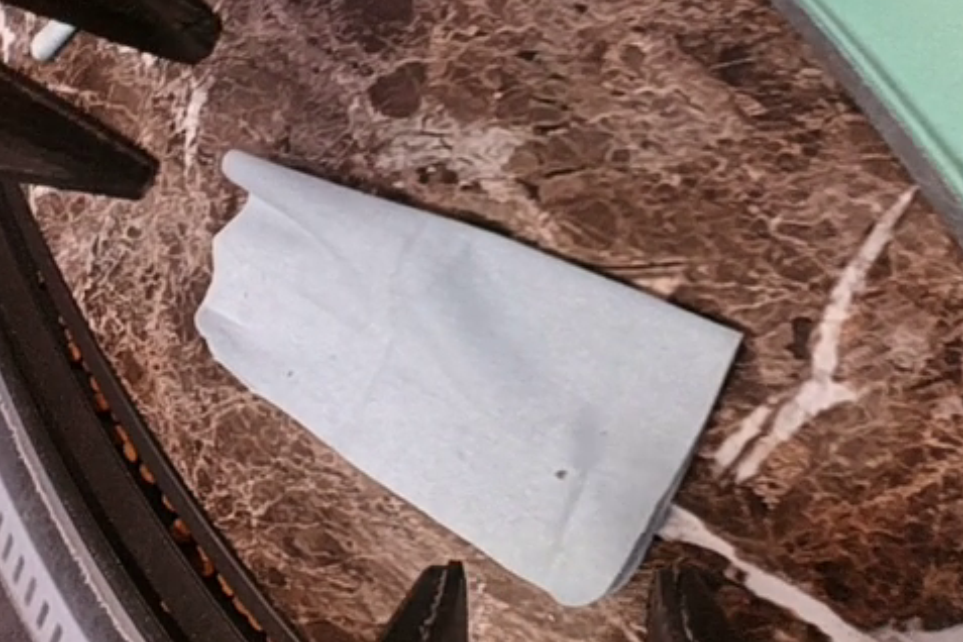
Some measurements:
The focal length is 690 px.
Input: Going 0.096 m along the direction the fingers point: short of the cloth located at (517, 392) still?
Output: no
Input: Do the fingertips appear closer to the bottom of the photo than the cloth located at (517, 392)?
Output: yes
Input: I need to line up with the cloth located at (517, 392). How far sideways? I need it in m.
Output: left 0.008
